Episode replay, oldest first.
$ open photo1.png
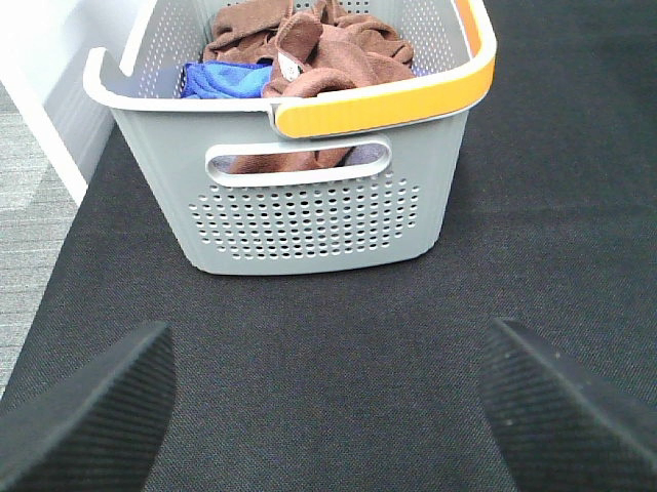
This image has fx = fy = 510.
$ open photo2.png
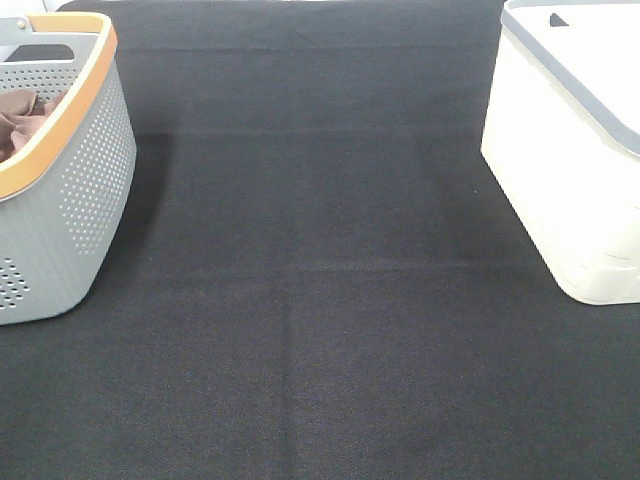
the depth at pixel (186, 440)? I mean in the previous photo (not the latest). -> 36 centimetres.
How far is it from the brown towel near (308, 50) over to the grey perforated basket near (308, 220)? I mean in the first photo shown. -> 19 centimetres.
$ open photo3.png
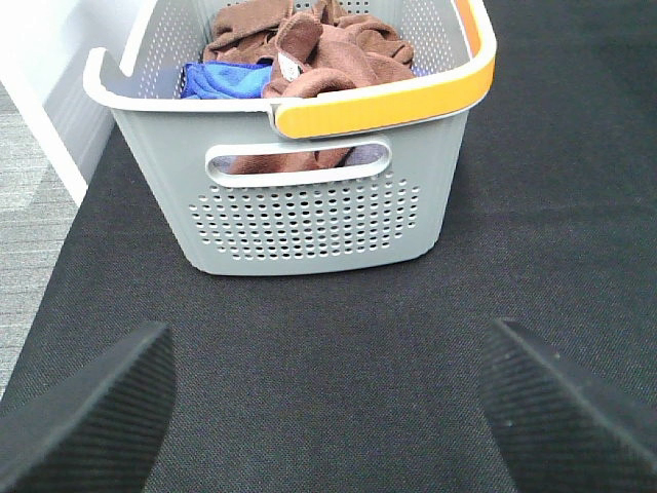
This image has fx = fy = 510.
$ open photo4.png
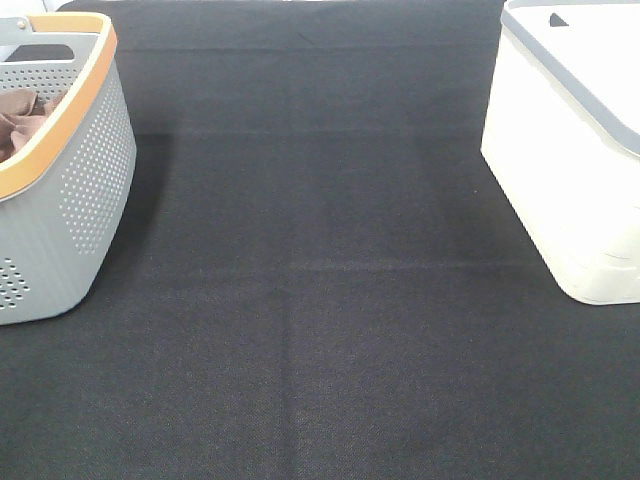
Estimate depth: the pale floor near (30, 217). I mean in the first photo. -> 141 centimetres.
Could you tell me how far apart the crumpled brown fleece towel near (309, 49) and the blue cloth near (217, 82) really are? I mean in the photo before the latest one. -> 10 centimetres.
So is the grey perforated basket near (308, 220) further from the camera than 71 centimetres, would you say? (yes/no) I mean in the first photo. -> No.
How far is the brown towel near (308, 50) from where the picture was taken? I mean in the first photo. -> 48 centimetres.
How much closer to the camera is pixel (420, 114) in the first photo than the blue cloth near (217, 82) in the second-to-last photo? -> 19 centimetres.
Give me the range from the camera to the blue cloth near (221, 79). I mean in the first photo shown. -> 51 centimetres.
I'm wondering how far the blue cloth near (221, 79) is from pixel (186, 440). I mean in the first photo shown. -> 33 centimetres.
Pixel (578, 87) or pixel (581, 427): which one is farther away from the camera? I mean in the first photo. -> Pixel (578, 87).
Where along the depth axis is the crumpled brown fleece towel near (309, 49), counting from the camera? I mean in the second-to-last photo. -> 48 centimetres.
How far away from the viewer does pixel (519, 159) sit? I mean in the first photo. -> 53 centimetres.
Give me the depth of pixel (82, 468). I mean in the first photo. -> 8 centimetres.
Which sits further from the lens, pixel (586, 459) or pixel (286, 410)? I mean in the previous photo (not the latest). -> Pixel (286, 410).
